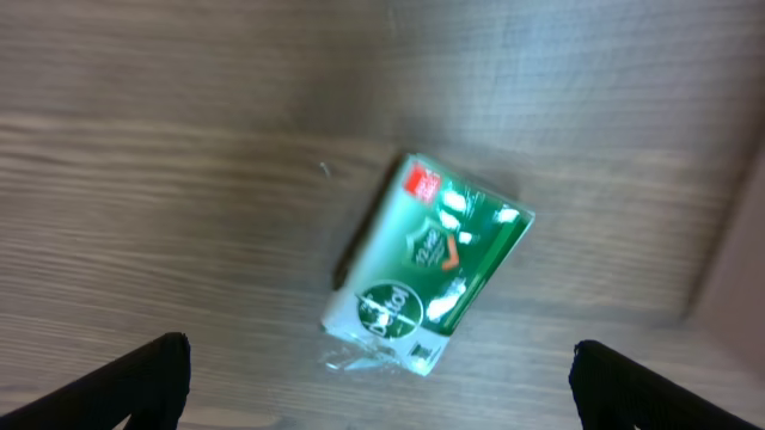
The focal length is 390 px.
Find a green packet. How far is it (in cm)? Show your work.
Pixel: (445, 232)
Opposite edges: (363, 236), (475, 295)
Span in the image = sqrt((475 - 363)**2 + (295 - 236)**2) = 127 px
Actual span ~ 5.2 cm
Depth = focal length * actual span / span in the image = 390 * 5.2 / 127 = 16.0 cm
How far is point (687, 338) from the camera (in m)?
0.185
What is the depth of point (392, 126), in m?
0.167
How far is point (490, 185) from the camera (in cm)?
17.2
